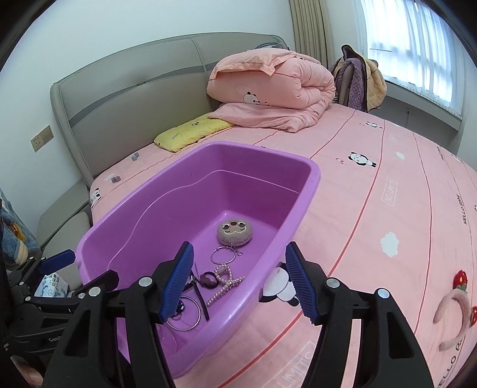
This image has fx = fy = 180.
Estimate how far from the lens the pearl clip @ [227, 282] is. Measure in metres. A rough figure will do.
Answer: ~0.32 metres
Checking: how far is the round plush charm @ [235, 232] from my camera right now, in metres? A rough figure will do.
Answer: ~0.38 metres
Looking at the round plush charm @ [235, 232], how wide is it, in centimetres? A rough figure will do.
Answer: ~8 centimetres
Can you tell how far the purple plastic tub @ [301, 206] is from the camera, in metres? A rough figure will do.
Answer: ~0.21 metres
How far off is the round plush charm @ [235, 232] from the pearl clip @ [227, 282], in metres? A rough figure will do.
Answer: ~0.11 metres
